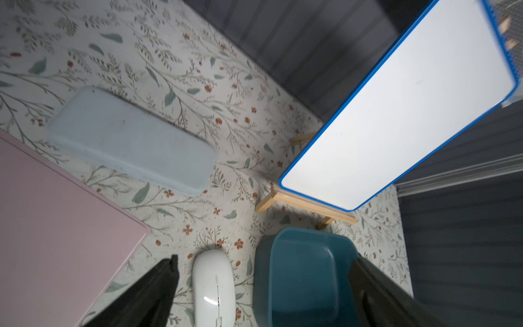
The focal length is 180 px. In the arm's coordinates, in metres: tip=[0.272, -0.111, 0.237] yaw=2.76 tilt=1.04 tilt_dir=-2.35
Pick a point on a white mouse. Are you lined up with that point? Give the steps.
White mouse: at (213, 278)
Spot straight below the gripper: (175, 261)
Offset right in the image ≈ 0.050 m
Offset up in the image ≈ -0.020 m
Image right, in the arm's axes = (cos(yaw), sin(yaw)) = (cos(2.76), sin(2.76)) = (-0.928, 0.372)
Image up, in the arm's axes = (-sin(yaw), cos(yaw)) = (-0.372, -0.928)
Move = offset right * image right + offset up * image up = 0.050 * (-0.928, 0.372) + (-0.020) * (-0.372, -0.928) = (-0.039, 0.037) m
Target = tip + move = (0.272, -0.111) + (-0.039, 0.037) = (0.233, -0.074) m
Length of the move = sqrt((-0.039)^2 + 0.037^2) = 0.054 m
Lined up (within 0.02 m)? 0.054 >= 0.02, so no
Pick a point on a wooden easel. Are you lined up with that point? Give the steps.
Wooden easel: at (278, 194)
Spot straight below the gripper: (175, 261)
Offset right in the image ≈ 0.127 m
Offset up in the image ≈ 0.093 m
Image right, in the arm's axes = (cos(yaw), sin(yaw)) = (cos(2.76), sin(2.76)) = (-0.928, 0.372)
Image up, in the arm's axes = (-sin(yaw), cos(yaw)) = (-0.372, -0.928)
Move = offset right * image right + offset up * image up = 0.127 * (-0.928, 0.372) + 0.093 * (-0.372, -0.928) = (-0.152, -0.039) m
Target = tip + move = (0.272, -0.111) + (-0.152, -0.039) = (0.120, -0.150) m
Length of the move = sqrt((-0.152)^2 + (-0.039)^2) = 0.157 m
Lined up (within 0.02 m)? 0.157 >= 0.02, so no
